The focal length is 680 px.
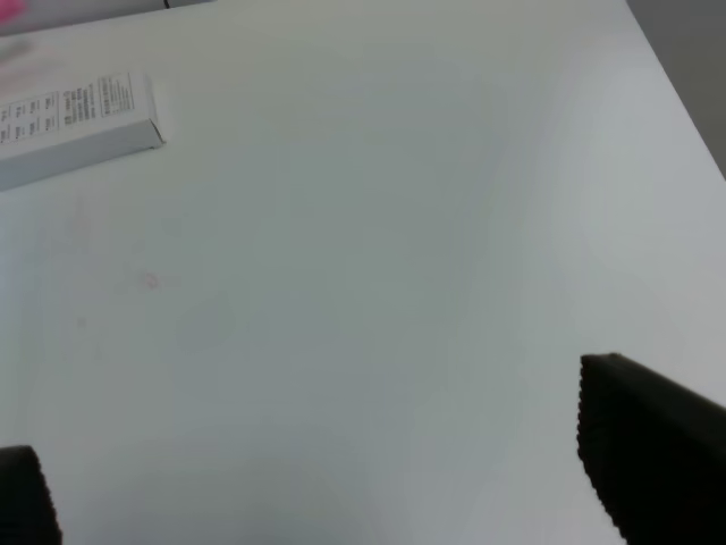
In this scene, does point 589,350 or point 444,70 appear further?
point 444,70

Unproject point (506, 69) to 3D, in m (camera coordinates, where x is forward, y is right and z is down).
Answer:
(0.580, 0.123, -0.174)

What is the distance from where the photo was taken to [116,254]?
19.32 inches

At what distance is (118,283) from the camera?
18.74 inches

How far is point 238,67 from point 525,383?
1.250 feet

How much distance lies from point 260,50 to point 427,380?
364 millimetres

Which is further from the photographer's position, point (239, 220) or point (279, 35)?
point (279, 35)

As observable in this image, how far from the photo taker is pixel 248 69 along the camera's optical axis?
606 mm

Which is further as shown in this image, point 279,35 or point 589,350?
point 279,35

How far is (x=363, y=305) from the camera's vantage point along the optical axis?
448 millimetres

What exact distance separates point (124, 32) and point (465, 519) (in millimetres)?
538

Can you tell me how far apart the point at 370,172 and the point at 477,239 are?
103 millimetres

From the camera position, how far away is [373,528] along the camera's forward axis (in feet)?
1.186

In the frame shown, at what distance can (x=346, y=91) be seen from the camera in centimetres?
57.9

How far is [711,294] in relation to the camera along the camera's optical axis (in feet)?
1.417

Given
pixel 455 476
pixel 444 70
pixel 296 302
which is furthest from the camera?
pixel 444 70

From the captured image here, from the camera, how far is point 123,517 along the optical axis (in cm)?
37.7

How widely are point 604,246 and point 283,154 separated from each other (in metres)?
0.250

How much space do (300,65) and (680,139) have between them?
31.6 centimetres

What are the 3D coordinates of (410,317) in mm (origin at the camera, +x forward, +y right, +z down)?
(439, 32, 26)

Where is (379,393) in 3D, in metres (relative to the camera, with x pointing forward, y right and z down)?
(0.408, 0.011, 0.070)

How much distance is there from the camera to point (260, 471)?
385 millimetres

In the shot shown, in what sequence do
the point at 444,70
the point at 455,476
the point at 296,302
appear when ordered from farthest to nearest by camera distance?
the point at 444,70, the point at 296,302, the point at 455,476
